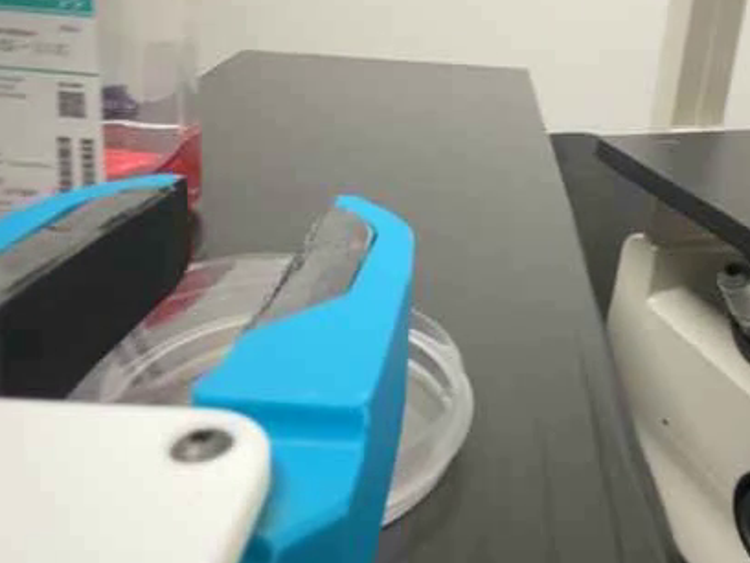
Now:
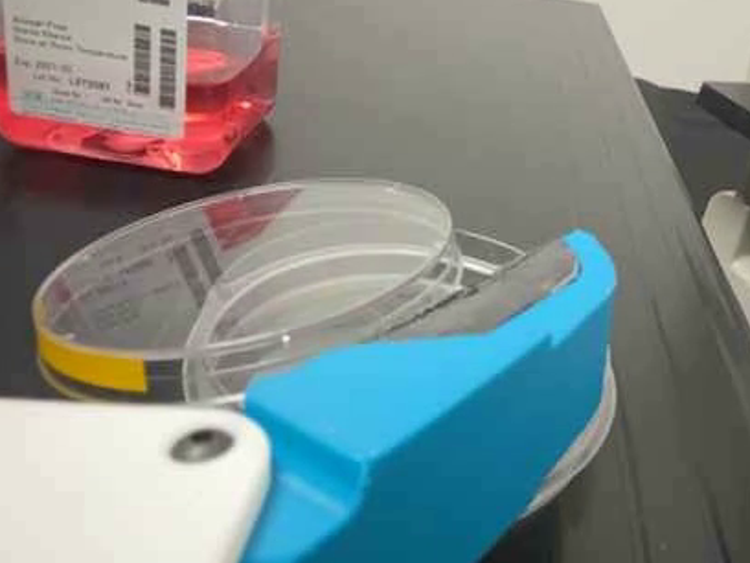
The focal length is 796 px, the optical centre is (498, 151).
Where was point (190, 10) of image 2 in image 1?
[109, 118]
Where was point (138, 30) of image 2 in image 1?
[60, 141]
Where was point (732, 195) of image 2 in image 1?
[641, 238]
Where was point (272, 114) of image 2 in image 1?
[199, 202]
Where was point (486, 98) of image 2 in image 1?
[404, 169]
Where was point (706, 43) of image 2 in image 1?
[647, 93]
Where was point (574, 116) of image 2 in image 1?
[485, 178]
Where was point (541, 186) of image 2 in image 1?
[444, 245]
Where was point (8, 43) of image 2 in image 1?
out of view
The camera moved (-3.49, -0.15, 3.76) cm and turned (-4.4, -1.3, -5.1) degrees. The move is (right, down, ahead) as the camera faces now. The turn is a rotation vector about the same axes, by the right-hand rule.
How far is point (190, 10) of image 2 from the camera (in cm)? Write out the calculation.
In image 1: (109, 118)
Lens distortion: small
With the camera's turn undone = (109, 118) rotated by (4.4, 1.3, 5.1) degrees = (135, 24)
Disparity in x = 135 - 190 = -55 px
Pixels from centre = 135 - 498 = -363 px
Depth = (focal length * move right - pixels from centre * move ahead) / disparity = (796 * (-3.49) - (-363) * 3.76) / (-55) = (-2778.04 - (-1364.88)) / (-55) = -1413.16 / (-55) = 25.7 cm
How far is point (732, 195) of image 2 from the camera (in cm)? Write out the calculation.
In image 1: (641, 238)
Lens distortion: small
With the camera's turn undone = (641, 238) rotated by (4.4, 1.3, 5.1) degrees = (653, 190)
Disparity in x = 653 - 732 = -79 px
Pixels from centre = 653 - 498 = 155 px
Depth = (focal length * move right - pixels from centre * move ahead) / disparity = (796 * (-3.49) - 155 * 3.76) / (-79) = (-2778.04 - 582.8) / (-79) = -3360.84 / (-79) = 42.5 cm
